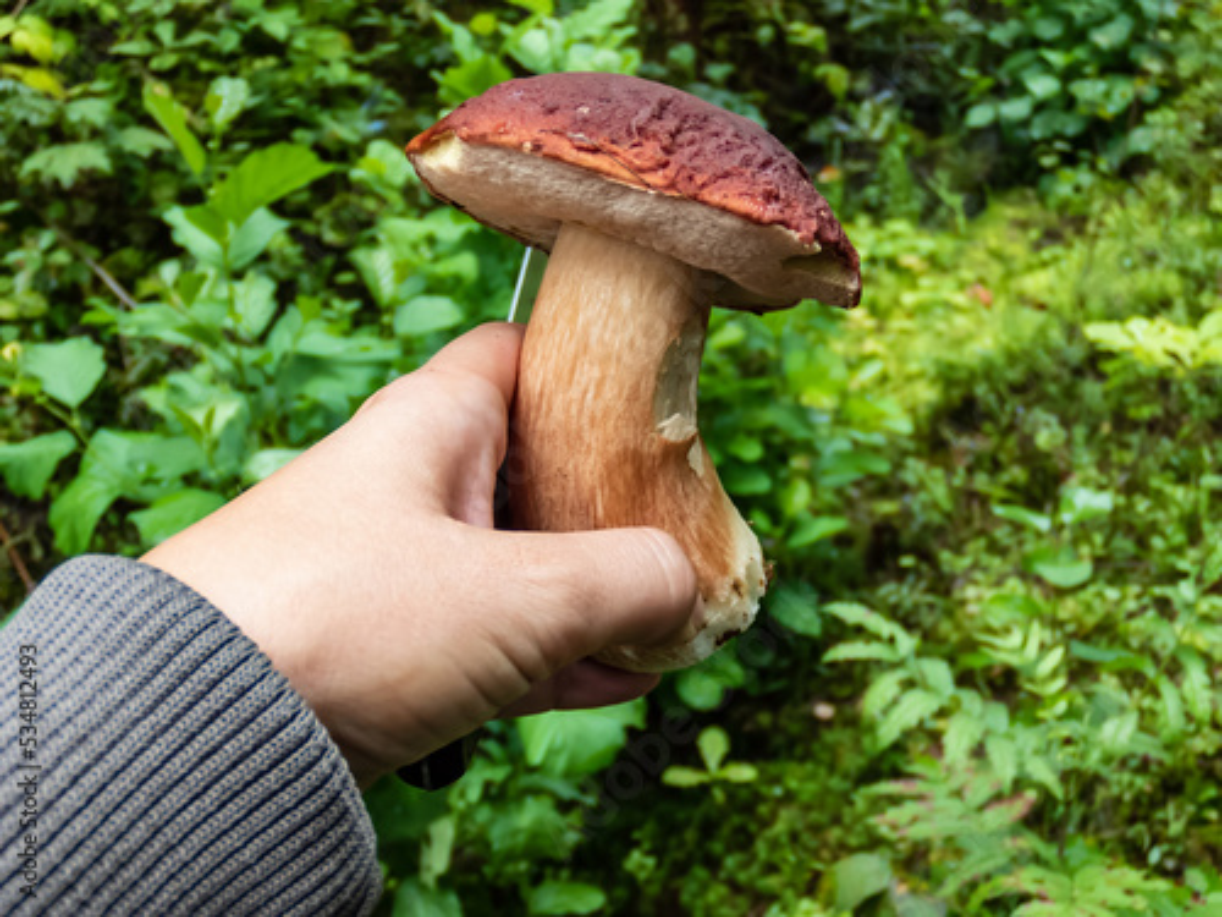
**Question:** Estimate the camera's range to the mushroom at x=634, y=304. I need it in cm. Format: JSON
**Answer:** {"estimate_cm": 33.5}

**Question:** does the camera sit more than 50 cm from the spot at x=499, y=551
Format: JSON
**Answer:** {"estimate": false}

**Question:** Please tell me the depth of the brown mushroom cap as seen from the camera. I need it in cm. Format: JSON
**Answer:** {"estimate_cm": 28.3}

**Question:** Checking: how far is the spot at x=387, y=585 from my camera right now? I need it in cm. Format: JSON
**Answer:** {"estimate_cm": 28.4}

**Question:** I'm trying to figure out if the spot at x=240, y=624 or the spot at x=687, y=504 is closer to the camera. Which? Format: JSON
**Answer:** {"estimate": "spot at x=240, y=624"}

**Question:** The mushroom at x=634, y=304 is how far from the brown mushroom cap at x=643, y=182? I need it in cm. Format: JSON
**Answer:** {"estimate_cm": 5.7}

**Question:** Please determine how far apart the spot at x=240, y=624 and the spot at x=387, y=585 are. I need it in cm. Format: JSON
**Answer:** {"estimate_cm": 3.5}

